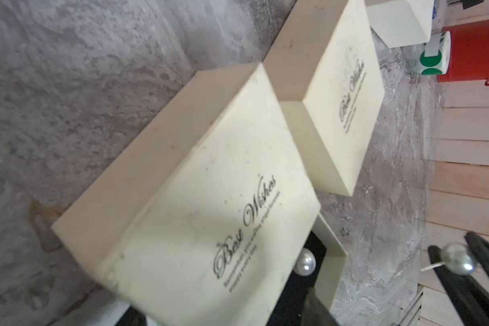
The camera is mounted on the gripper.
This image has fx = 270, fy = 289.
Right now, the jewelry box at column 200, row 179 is 4.8 cm from the gripper tips.
